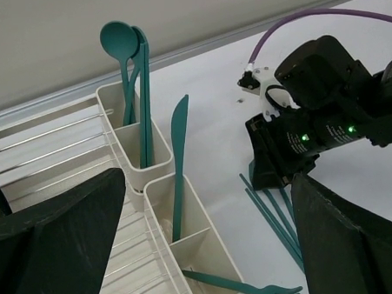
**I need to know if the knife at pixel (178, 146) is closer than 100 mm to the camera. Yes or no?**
No

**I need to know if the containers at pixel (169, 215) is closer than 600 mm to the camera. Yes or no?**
Yes

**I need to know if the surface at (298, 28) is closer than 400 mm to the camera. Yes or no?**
No

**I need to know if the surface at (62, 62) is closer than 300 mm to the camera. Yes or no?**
No

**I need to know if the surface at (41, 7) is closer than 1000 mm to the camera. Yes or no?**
Yes

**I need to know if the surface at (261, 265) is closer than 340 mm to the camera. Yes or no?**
No

